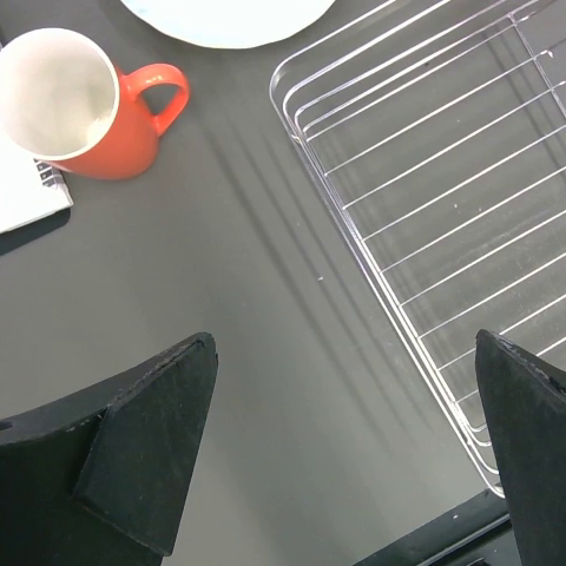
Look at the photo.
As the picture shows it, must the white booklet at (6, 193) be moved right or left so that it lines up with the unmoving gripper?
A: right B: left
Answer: A
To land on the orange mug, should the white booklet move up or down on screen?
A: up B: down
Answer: A
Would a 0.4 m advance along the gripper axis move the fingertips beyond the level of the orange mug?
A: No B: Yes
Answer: B
